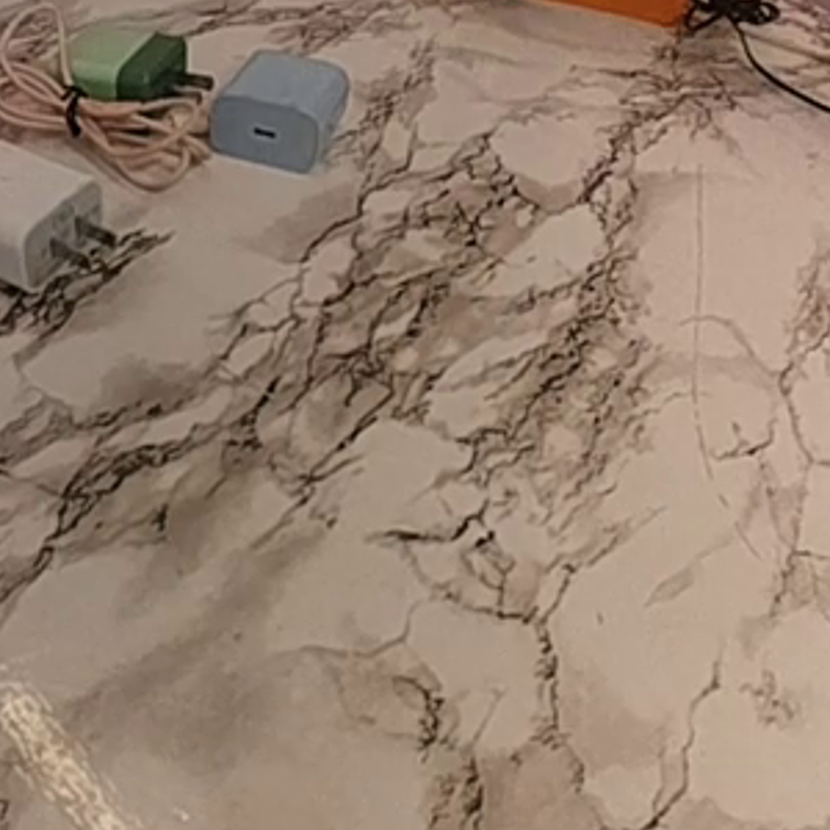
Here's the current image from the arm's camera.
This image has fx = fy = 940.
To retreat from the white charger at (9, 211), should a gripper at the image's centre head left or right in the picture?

right

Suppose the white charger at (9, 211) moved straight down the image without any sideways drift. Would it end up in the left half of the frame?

yes

